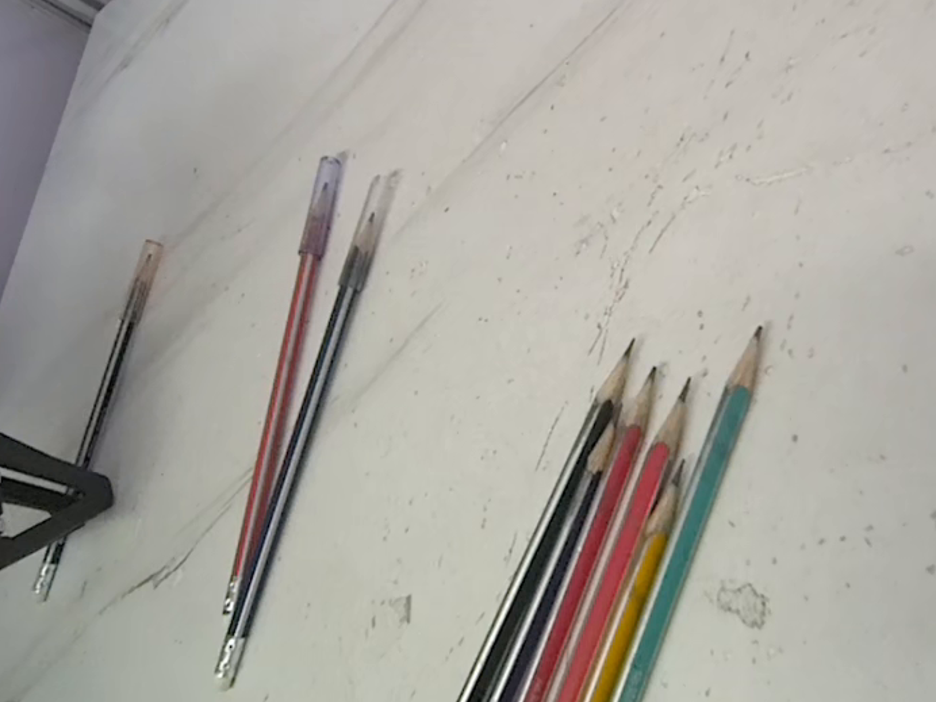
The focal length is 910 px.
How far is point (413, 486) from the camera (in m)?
0.32
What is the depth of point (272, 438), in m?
0.39
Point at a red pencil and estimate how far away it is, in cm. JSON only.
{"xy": [332, 165], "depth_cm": 43.2}
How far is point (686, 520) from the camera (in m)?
0.24
